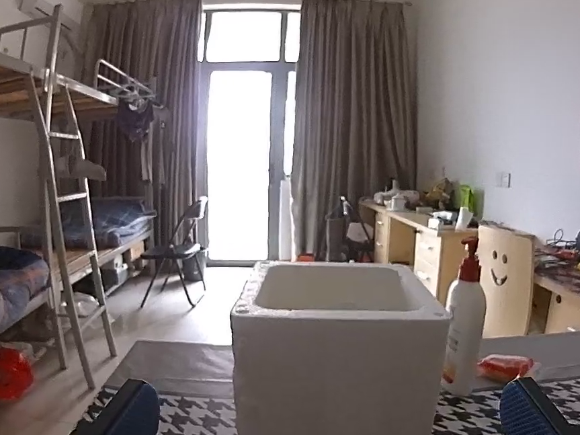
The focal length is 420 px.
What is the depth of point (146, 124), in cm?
271.6
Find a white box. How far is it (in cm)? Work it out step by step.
Position in the image: (338, 349)
Edge pixels: (234, 368), (441, 371)
Apparent size = √((441 − 234)² + (371 − 368)²) = 207 px
True size ≈ 16.2 cm
Distance from the camera = focal length × true size ÷ apparent size = 420 × 16.2 ÷ 207 = 32.9 cm
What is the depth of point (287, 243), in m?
4.004
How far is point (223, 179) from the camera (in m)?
3.835
